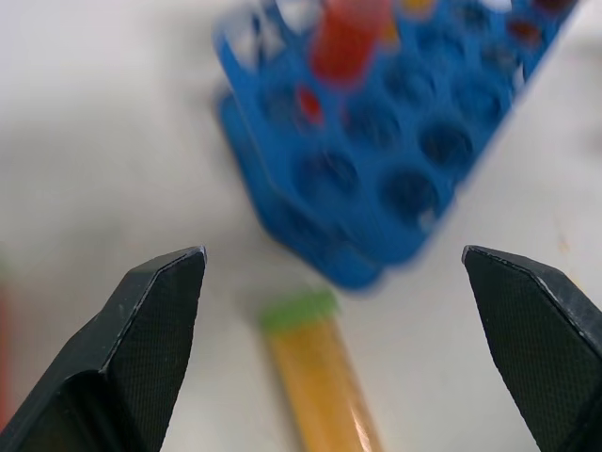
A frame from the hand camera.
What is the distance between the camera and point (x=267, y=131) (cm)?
15.5 cm.
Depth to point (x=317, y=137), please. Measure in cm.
15.8 cm.
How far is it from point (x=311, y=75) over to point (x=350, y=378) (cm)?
13.6 cm.
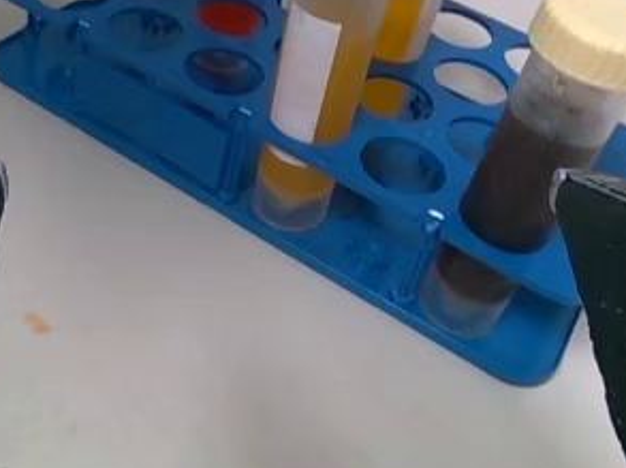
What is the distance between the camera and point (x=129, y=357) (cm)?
24.8 cm.
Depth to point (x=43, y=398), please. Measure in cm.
23.1 cm.
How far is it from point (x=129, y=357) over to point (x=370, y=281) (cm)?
8.6 cm.
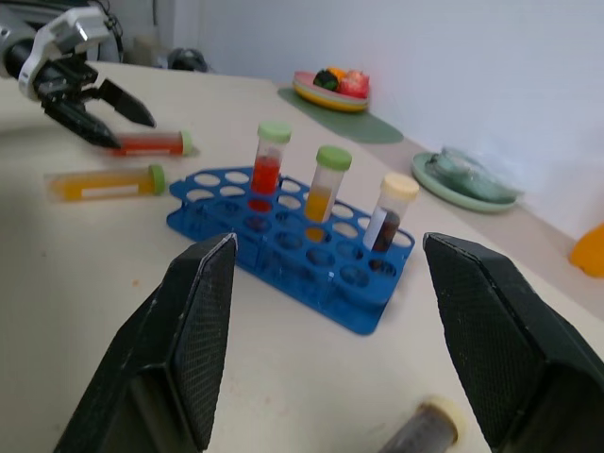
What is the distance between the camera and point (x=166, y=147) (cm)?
49.5 cm.
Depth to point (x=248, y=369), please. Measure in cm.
27.5 cm.
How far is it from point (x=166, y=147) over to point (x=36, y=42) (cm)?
17.2 cm.
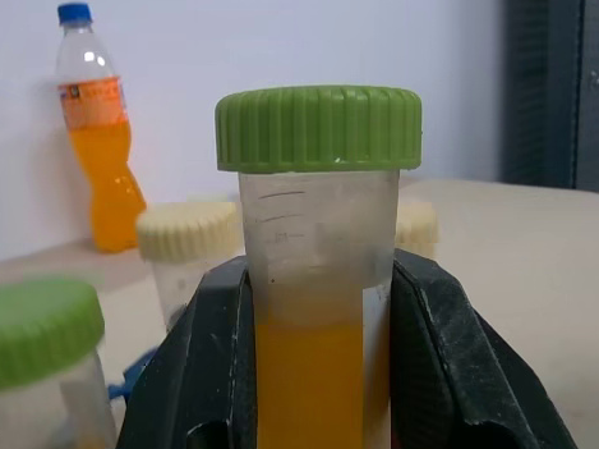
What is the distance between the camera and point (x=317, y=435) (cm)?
8.5 cm.
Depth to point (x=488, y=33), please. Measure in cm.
107.4 cm.
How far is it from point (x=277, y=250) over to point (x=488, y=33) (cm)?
114.5 cm.
